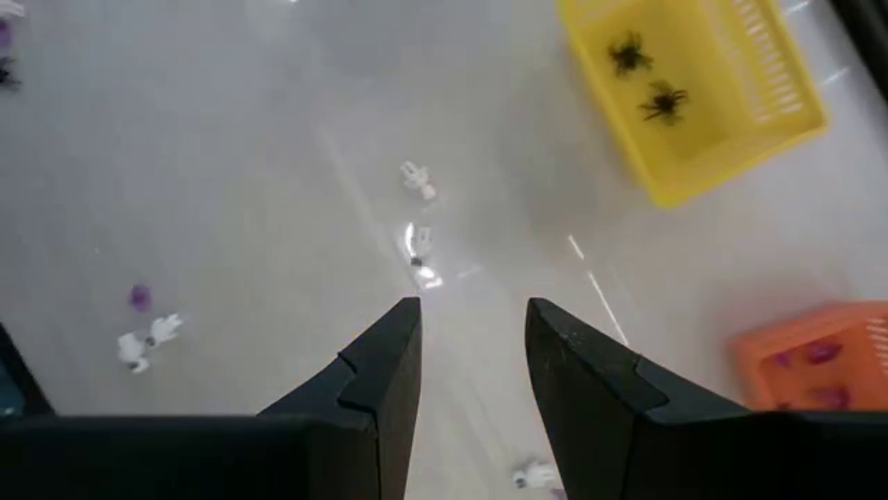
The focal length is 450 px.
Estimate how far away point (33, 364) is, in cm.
40.9
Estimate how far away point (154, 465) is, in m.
0.03
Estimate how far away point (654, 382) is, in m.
0.07
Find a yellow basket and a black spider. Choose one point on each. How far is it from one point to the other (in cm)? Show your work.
Yellow basket: at (716, 42), depth ≈ 31.4 cm
Black spider: at (627, 54), depth ≈ 32.6 cm
Offset across the image ≈ 5.8 cm
Depth offset = 32.6 - 31.4 = 1.2 cm
Straight-line distance = sqrt(offset across the image^2 + depth offset^2) = sqrt(5.8^2 + 1.2^2) = 5.9 cm
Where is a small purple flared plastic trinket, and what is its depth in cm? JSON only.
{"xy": [140, 293], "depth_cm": 39.0}
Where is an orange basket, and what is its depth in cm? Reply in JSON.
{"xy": [812, 361], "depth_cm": 33.0}
